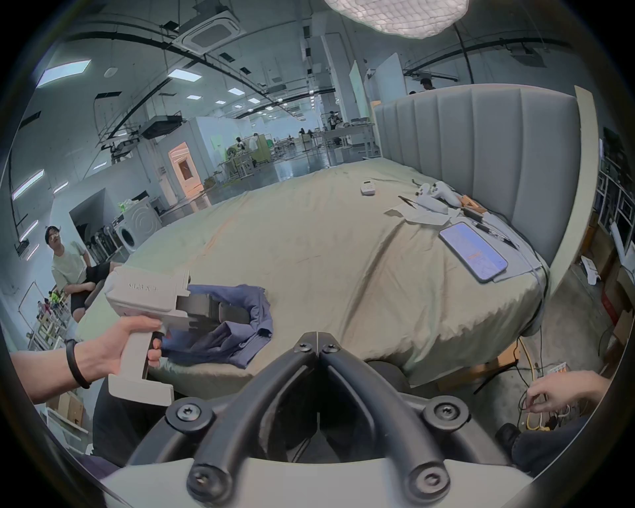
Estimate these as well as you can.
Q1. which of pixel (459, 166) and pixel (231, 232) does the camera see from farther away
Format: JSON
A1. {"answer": "pixel (231, 232)"}

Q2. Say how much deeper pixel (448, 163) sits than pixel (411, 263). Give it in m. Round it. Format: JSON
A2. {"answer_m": 0.17}

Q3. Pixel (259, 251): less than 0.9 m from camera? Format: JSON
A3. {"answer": true}

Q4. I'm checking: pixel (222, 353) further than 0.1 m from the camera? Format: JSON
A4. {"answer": true}

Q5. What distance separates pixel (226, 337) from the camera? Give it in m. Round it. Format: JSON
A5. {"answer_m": 0.25}

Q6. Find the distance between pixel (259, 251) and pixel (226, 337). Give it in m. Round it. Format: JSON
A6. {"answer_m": 0.28}

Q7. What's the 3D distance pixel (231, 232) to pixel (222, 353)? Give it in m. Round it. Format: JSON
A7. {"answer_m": 0.50}

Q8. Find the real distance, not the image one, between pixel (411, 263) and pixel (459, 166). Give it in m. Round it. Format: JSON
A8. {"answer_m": 0.42}

